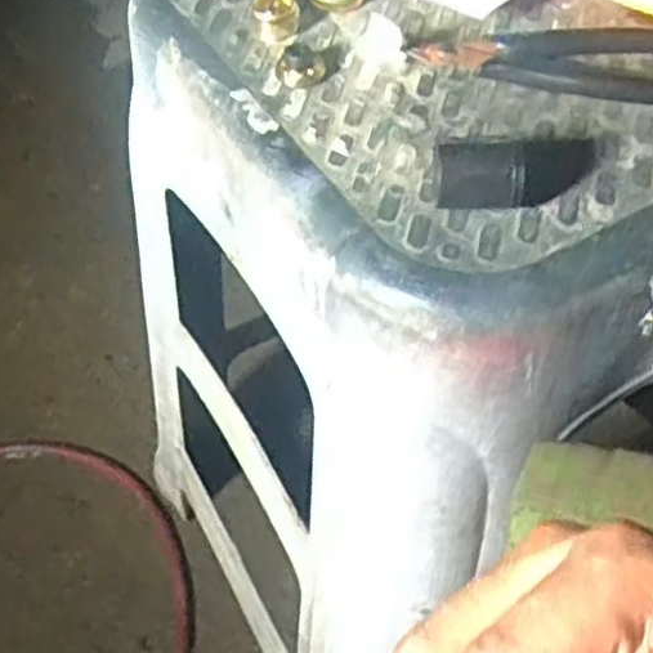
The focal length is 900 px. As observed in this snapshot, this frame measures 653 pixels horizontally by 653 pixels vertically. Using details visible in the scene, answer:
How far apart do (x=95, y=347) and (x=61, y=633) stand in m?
0.323

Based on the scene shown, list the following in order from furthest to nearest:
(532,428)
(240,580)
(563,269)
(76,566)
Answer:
(76,566)
(240,580)
(532,428)
(563,269)

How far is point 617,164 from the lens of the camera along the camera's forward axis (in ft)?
1.285

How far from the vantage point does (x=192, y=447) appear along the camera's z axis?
2.535 ft

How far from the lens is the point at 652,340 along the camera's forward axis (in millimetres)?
417

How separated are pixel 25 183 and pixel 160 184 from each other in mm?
765

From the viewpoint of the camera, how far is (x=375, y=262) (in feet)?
1.192

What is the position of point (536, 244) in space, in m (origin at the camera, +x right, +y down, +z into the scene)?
(0.084, -0.033, 0.363)

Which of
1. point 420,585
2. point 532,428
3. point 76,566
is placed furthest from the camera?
point 76,566

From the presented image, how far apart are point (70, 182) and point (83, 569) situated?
0.559 m

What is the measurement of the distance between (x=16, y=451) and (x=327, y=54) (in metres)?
0.692

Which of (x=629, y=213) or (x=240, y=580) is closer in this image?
(x=629, y=213)

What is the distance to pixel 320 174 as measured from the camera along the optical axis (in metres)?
0.391

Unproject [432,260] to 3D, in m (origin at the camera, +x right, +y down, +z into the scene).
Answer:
(0.042, -0.026, 0.360)

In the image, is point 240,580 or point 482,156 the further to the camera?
point 240,580

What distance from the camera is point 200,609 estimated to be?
0.872 metres

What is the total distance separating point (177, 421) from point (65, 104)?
0.741 metres

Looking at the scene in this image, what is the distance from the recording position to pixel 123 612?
874 millimetres

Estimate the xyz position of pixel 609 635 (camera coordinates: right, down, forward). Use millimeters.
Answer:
(61, 67, 201)

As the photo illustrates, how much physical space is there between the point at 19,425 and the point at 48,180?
40.0 centimetres

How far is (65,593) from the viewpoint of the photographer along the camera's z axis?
889 mm

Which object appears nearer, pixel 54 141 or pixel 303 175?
pixel 303 175

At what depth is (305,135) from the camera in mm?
406
